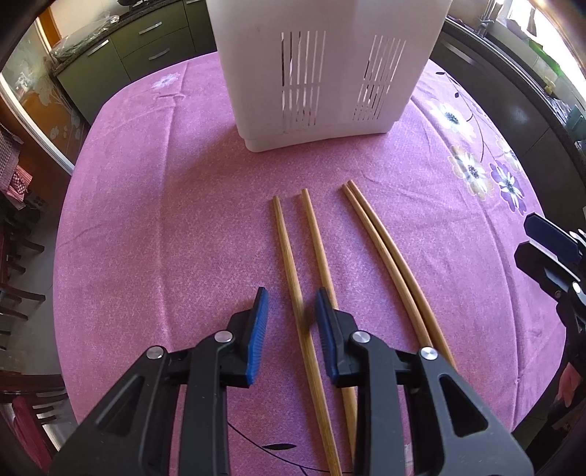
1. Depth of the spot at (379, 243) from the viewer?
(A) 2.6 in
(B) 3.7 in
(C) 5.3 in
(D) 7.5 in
(C)
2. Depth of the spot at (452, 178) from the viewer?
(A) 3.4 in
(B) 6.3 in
(B)
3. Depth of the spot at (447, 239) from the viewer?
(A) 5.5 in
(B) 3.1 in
(A)
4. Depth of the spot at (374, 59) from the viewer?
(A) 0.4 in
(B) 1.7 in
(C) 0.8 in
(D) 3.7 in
(D)
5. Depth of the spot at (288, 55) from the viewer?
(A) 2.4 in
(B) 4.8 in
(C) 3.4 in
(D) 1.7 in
(C)
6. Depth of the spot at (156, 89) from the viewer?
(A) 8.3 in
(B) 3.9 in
(A)
